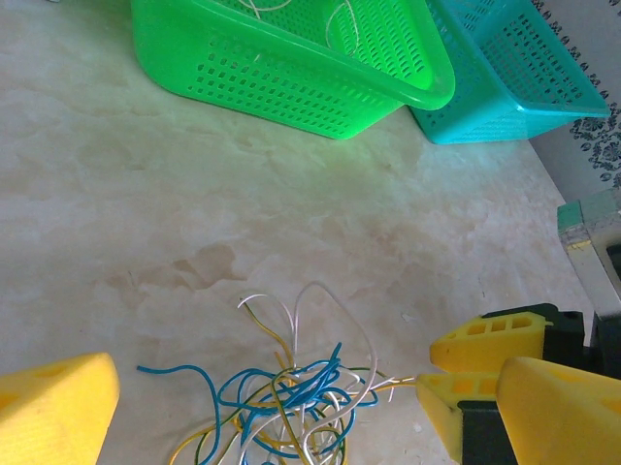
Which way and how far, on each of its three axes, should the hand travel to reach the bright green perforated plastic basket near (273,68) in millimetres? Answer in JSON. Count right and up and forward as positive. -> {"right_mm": -22, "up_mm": 62, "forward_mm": 195}
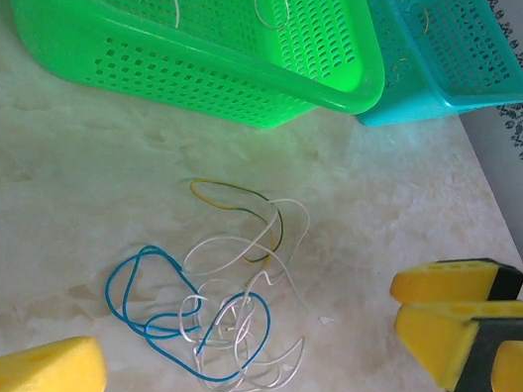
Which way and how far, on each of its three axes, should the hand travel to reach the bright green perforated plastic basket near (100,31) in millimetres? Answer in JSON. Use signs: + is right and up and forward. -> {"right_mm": -86, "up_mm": 71, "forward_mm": 115}
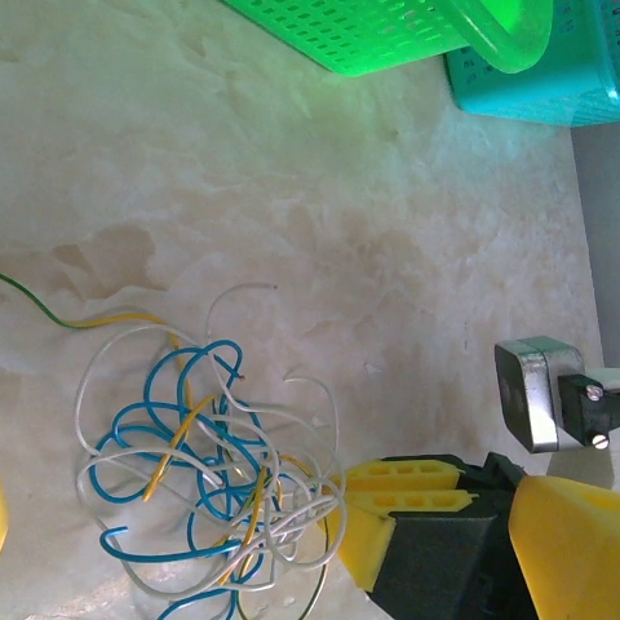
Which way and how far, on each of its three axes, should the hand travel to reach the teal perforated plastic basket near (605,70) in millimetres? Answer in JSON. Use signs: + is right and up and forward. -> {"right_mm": 199, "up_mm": 71, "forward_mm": 254}
